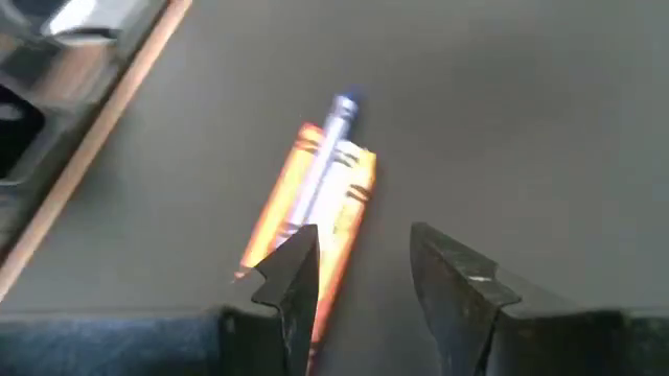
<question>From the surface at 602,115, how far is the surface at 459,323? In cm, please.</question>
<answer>~13.5 cm.</answer>
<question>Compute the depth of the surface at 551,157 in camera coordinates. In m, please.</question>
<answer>~0.145 m.</answer>
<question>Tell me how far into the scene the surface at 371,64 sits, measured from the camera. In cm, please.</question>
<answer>~18.3 cm.</answer>
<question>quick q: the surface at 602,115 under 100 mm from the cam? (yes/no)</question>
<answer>No.</answer>
